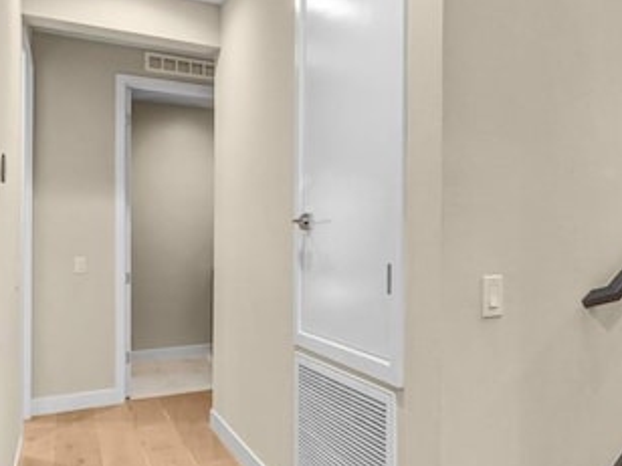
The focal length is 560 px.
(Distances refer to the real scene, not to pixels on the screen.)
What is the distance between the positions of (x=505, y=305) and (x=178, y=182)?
5.07 metres

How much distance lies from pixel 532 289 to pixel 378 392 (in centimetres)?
62

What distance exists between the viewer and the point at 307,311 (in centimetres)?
244

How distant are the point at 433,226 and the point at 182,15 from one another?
2.91 m

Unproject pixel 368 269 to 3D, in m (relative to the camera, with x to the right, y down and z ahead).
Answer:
(0.21, 0.13, 1.96)

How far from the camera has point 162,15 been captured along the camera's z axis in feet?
12.5

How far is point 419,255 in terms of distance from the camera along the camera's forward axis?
1643 millimetres

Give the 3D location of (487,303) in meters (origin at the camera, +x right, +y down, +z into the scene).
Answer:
(0.53, 0.21, 1.59)

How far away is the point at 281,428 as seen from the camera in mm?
2743

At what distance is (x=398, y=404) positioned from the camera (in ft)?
5.76

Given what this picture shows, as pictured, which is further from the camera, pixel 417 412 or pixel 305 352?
pixel 305 352

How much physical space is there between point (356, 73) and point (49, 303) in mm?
3237

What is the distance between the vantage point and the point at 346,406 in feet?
6.83

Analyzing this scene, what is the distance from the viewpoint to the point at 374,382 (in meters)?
1.90

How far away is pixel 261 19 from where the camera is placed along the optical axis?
3.16 m

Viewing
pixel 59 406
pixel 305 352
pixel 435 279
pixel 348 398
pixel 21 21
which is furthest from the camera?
pixel 59 406

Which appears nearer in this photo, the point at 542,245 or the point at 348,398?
the point at 542,245

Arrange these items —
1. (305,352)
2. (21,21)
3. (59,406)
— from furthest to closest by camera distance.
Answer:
(59,406) → (21,21) → (305,352)

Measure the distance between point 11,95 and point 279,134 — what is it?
3.99 feet

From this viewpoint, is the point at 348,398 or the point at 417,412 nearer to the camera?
the point at 417,412

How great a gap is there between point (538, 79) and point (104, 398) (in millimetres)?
3963

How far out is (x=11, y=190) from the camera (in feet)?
9.71

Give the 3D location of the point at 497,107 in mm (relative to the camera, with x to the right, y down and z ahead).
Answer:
(559, -371, 1605)
